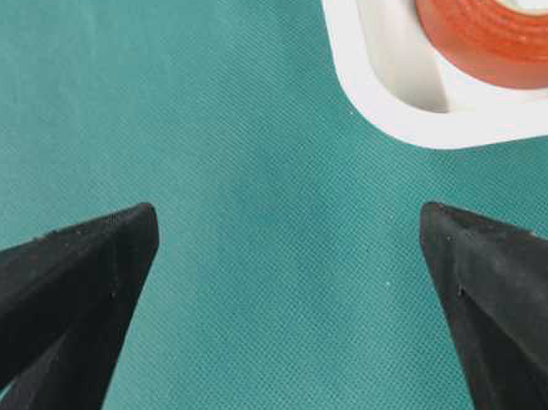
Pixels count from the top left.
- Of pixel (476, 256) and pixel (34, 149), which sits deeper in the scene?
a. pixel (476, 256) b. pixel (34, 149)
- b
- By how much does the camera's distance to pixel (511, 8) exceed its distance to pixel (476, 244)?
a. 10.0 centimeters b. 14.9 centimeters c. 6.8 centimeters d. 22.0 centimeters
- b
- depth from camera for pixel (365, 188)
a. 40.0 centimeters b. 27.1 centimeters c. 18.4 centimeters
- b
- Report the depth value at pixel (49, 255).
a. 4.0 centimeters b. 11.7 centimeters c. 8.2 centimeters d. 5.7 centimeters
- b
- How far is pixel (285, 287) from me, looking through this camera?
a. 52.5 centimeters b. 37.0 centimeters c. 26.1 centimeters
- c
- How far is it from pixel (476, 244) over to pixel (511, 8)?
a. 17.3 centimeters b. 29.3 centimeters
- a
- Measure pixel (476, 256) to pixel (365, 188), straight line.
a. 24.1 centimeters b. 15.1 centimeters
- b
